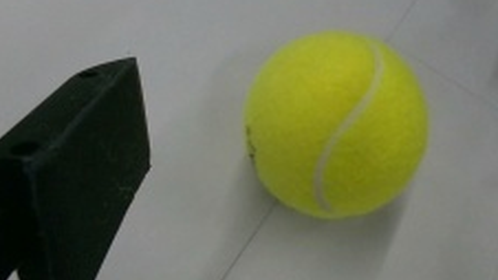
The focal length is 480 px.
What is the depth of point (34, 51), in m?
0.20
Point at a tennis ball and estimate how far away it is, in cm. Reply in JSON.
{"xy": [333, 100], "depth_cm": 14.6}
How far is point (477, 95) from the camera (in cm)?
24.9
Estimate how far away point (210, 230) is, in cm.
17.8
